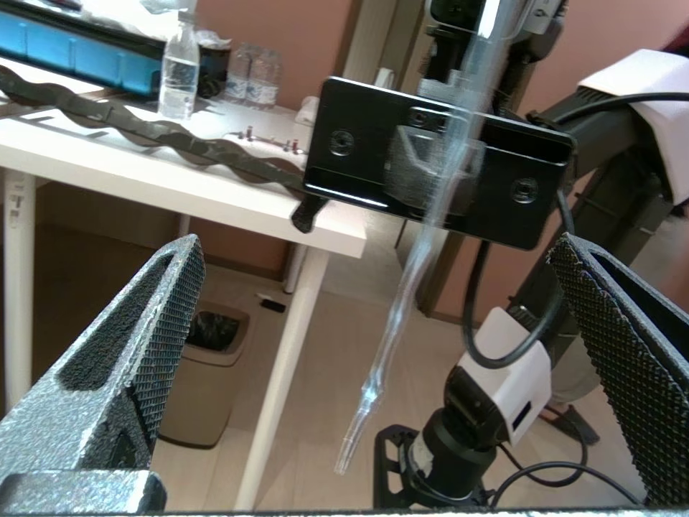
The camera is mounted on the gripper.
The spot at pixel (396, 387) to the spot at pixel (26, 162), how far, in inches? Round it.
about 53 in
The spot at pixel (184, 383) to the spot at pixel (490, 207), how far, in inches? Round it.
about 40 in
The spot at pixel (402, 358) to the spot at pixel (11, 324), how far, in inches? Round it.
about 54 in
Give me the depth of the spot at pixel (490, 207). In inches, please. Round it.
about 8 in
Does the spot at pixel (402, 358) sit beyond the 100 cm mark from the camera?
yes
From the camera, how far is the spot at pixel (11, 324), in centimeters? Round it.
about 77 cm
